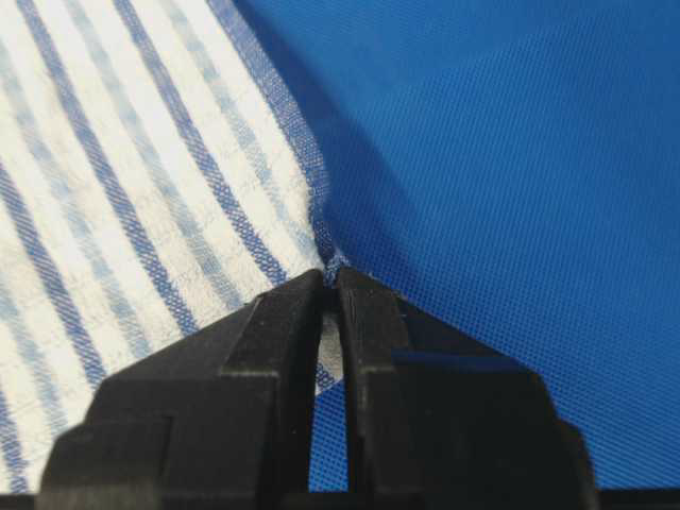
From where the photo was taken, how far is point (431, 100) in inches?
7.48

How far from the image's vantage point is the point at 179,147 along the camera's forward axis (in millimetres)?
178

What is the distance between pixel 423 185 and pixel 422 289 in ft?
0.091

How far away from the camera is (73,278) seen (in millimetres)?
170

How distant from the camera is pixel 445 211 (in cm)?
18.1

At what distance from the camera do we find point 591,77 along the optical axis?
0.636 feet

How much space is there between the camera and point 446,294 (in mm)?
177

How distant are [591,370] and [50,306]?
13.3 cm

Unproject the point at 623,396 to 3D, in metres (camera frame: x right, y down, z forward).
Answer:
(0.070, 0.032, 0.168)

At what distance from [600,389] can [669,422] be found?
0.058ft

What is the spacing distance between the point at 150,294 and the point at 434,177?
79 millimetres

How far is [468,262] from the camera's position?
177 millimetres

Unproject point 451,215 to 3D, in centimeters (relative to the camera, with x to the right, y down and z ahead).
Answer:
(3.0, -1.3, 18.0)

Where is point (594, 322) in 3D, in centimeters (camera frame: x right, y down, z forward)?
(6.5, 1.4, 17.4)

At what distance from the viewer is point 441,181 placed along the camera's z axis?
0.183m

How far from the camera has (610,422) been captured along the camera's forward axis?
0.167m

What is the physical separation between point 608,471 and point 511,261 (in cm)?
5.6

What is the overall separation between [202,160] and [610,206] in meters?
0.108
